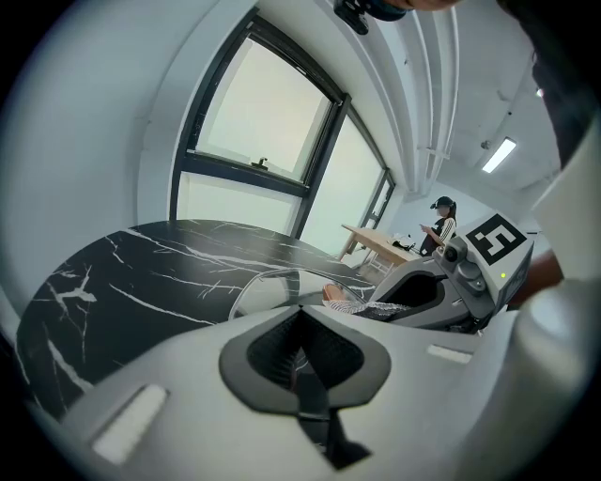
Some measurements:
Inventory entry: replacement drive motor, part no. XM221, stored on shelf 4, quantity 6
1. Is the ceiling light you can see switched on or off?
The ceiling light is switched on.
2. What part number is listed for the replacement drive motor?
XM221
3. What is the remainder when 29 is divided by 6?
5
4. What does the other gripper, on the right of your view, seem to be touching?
It seems to be touching something made of clear, crinkled plastic.
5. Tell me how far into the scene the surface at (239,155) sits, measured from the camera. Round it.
73 centimeters
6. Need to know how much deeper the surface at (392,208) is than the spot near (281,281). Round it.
267 centimeters
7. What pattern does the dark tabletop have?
White marble-like veins
